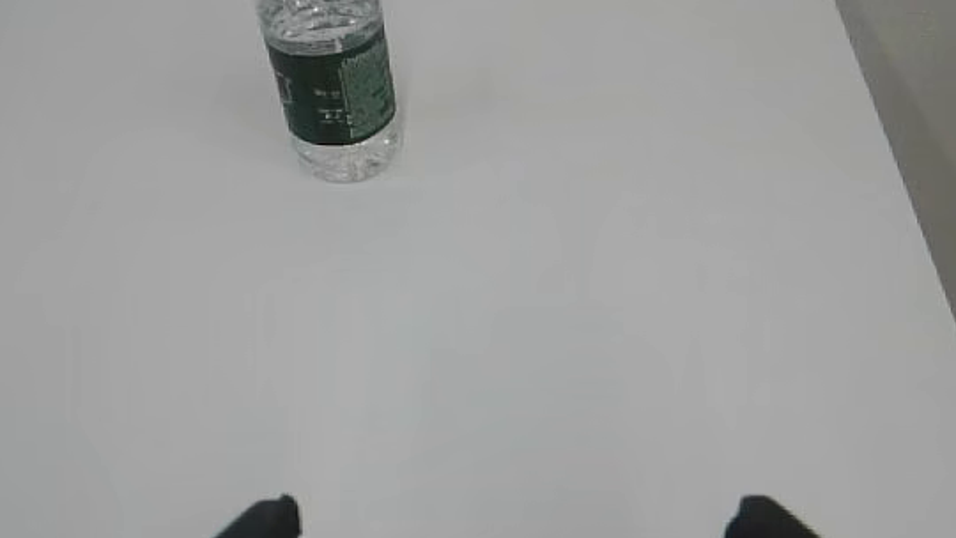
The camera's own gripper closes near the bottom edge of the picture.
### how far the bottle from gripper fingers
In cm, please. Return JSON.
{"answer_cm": 34.4}

